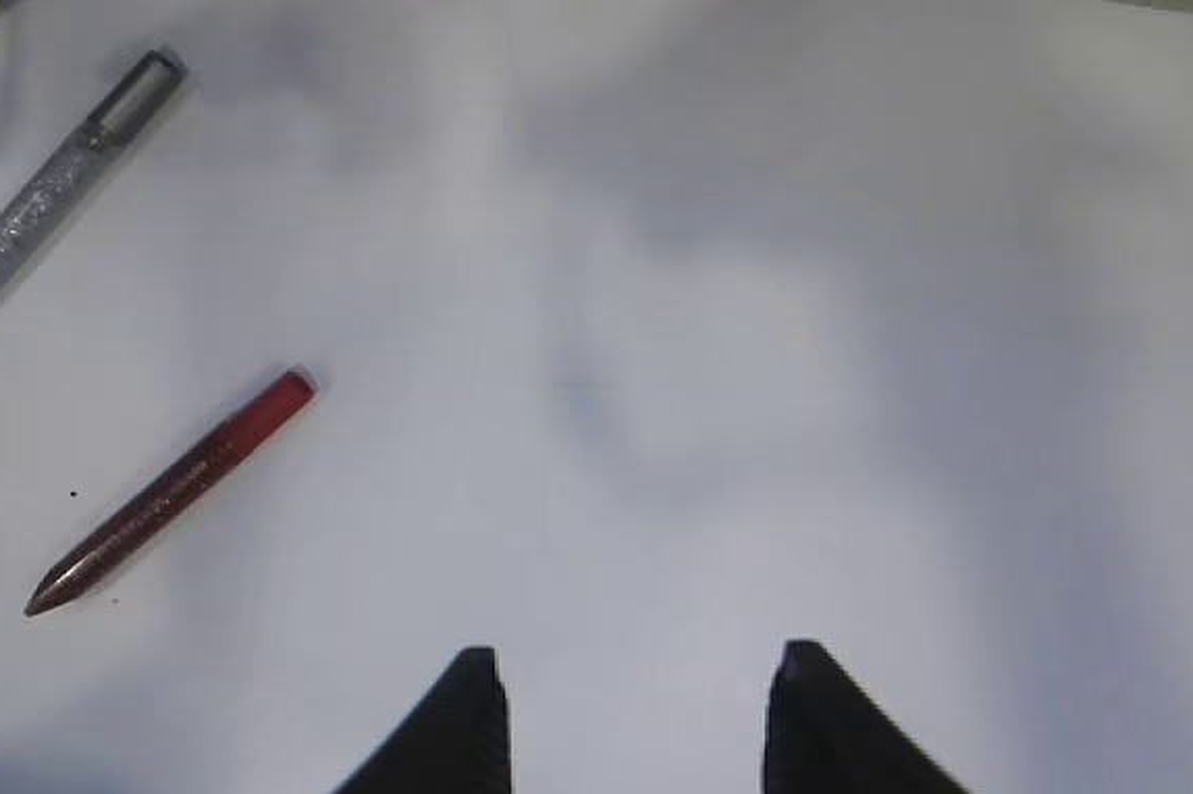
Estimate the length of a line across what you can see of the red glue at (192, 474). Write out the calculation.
Physical span ~ 13.4 cm
Endpoints: (26, 614), (309, 376)
Span in pixels = sqrt((309 - 26)**2 + (614 - 376)**2) = 370 px
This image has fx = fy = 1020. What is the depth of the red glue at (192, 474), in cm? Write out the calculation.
Distance from the camera = focal length * physical span / span in pixels = 1020 * 13.4 / 370 = 36.9 cm
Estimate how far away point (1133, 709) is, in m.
0.327
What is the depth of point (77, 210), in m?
0.361
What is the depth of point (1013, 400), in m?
0.323
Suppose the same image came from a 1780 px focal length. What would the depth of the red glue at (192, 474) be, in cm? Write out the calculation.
Distance from the camera = focal length * physical span / span in pixels = 1780 * 13.4 / 370 = 64.5 cm
